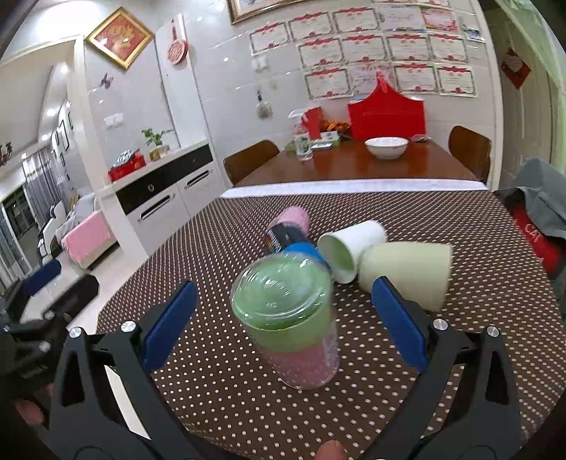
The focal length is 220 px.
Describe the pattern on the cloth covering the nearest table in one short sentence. It is dark brown with small, light polka dots.
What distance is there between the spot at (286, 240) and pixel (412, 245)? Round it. 7 inches
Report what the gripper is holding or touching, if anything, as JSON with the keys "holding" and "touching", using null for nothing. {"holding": null, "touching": null}
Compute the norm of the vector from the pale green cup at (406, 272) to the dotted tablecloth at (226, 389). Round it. 9 inches
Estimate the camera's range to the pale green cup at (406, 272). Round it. 8 inches
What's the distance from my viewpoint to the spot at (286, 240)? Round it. 12 inches
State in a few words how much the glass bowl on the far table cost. Can't tell from the photo.
